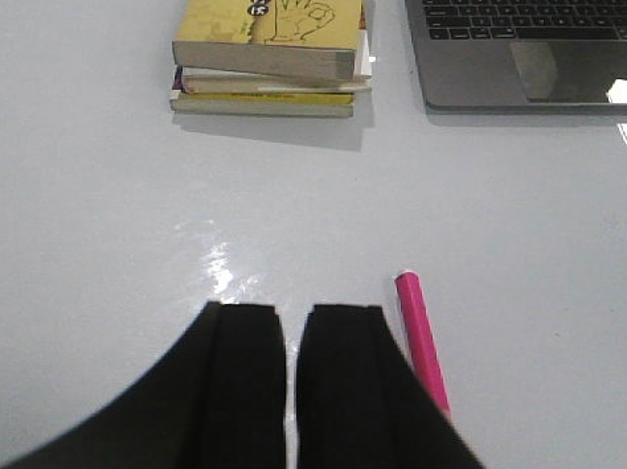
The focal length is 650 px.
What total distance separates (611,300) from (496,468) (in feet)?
0.48

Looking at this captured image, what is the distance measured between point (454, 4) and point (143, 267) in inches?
15.78

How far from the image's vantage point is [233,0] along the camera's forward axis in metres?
0.53

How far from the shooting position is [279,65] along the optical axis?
20.01 inches

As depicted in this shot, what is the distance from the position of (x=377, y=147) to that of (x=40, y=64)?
0.31 metres

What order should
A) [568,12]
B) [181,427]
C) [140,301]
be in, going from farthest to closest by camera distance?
[568,12], [140,301], [181,427]

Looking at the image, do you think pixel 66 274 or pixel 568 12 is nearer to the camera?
pixel 66 274

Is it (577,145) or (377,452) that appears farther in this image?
(577,145)

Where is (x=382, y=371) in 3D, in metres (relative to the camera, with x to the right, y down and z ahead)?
(0.010, 0.020, 0.095)

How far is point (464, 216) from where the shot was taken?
0.48 metres

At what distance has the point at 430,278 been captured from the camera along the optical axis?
448 mm

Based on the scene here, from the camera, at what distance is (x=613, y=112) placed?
0.55 meters

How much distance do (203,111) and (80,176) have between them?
0.375ft

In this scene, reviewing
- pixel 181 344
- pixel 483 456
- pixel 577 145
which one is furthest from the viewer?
pixel 577 145

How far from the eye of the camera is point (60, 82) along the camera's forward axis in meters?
0.56

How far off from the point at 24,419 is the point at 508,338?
0.973ft

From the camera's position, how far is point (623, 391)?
1.321 ft

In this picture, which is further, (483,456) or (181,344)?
(483,456)

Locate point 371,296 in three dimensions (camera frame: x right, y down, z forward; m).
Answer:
(0.038, 0.041, 0.437)

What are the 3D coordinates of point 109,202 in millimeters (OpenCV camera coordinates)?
(-152, -24, 479)

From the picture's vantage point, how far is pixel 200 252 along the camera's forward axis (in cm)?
45.4

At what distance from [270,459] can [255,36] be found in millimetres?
463

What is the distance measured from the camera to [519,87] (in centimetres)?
55.7
